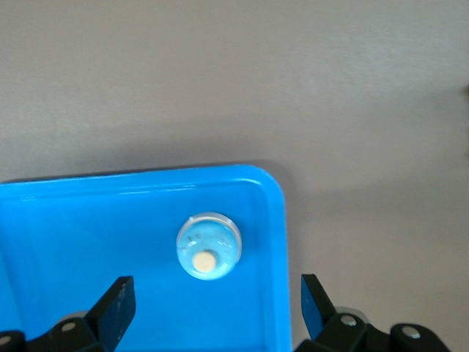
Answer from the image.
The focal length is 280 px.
The sideways correction needed to align the end effector with the blue tray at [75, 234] is 15.8 cm left.
Measured along the approach axis, the fingertips are short of the blue tray by 13.5 cm.
